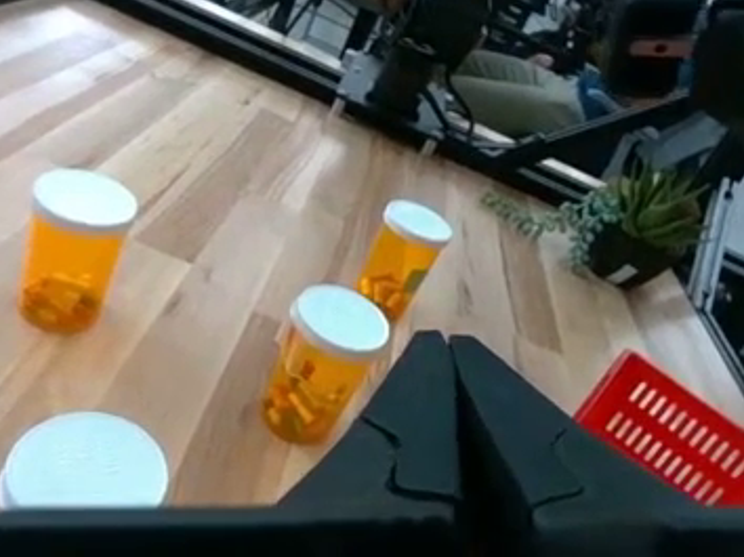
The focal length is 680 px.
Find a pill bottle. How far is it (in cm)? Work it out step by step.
Position in the image: (337, 333)
Edges: (271, 428), (359, 295)
Size in pixels = √((359 - 271)² + (428 - 295)²) = 159 px
Real size ≈ 7.7 cm
Depth = focal length × real size / size in pixels = 680 × 7.7 / 159 = 32.9 cm
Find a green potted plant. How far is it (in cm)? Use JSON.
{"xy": [631, 223], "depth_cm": 61.0}
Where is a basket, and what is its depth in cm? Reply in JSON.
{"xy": [642, 413], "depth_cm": 39.1}
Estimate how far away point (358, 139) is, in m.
0.702
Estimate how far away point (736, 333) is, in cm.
80.0
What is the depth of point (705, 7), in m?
0.324
